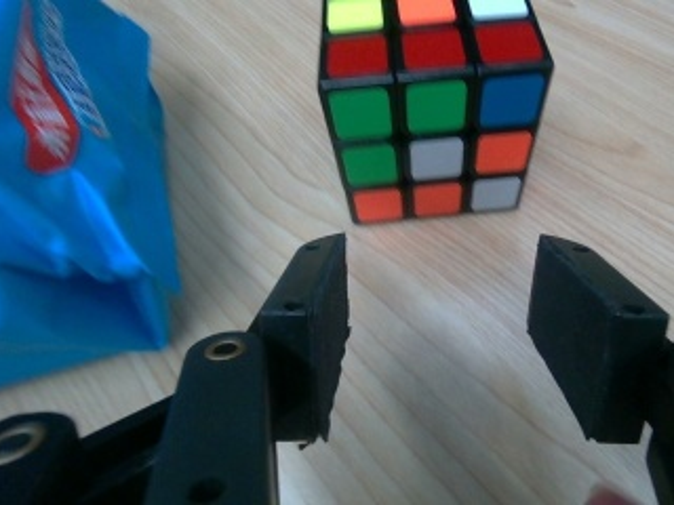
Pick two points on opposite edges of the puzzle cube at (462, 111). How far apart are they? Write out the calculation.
Actual span ≈ 5.5 cm
Endpoints: (323, 111), (542, 111)
Span in pixels = 542 - 323 = 219 px
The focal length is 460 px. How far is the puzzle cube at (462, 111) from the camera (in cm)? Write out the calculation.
Depth = focal length · actual span / span in pixels = 460 · 5.5 / 219 = 11.6 cm
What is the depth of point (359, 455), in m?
0.115
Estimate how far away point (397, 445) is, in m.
0.116
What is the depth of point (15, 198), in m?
0.083
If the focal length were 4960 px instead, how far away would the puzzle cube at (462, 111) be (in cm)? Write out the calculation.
Depth = focal length · actual span / span in pixels = 4960 · 5.5 / 219 = 124.6 cm
